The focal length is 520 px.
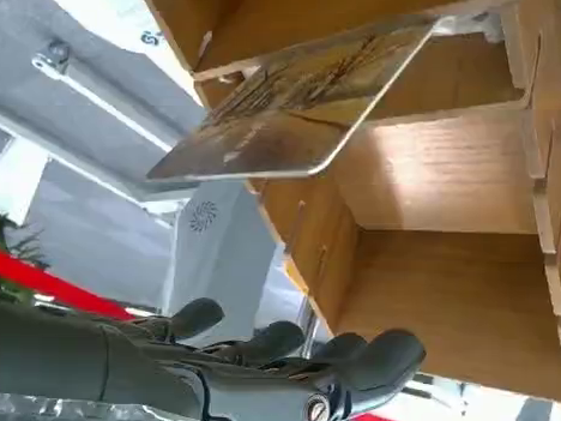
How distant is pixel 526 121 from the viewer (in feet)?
0.410

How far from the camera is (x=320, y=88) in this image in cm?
11.8

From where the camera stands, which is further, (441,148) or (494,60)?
(441,148)

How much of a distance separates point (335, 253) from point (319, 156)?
0.152m

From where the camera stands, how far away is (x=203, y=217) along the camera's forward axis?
1.405 m

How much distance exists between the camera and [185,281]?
1320 millimetres

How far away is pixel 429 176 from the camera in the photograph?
8.42 inches

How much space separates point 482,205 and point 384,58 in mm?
116

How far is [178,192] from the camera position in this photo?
281.0 cm

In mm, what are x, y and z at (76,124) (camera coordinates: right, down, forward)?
(-976, -411, 2445)

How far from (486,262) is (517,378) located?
4.7cm

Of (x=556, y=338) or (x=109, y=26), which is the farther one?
(x=109, y=26)

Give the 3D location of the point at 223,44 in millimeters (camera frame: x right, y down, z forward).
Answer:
(-19, -54, 169)

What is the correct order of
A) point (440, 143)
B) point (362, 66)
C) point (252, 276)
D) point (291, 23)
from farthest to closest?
point (252, 276), point (440, 143), point (291, 23), point (362, 66)

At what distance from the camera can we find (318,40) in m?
0.140

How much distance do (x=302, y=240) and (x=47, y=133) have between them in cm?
275.8

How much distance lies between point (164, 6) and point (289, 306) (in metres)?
3.989

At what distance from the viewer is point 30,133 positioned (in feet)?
8.540

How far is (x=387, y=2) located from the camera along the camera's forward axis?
131 mm

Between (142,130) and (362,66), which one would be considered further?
(142,130)

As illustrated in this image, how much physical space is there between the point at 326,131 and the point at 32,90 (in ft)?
8.093

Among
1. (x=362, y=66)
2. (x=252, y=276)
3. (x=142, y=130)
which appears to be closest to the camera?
(x=362, y=66)

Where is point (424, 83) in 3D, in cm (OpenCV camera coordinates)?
(3.9, -3.4, 14.2)
